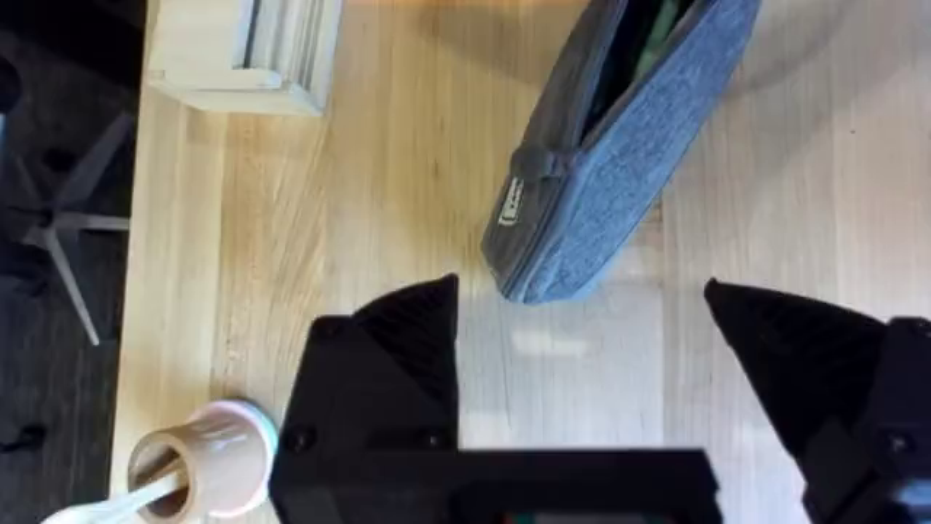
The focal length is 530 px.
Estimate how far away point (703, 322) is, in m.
0.314
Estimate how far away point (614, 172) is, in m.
0.262
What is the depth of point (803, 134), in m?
0.309
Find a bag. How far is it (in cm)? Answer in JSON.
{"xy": [626, 131], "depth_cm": 25.3}
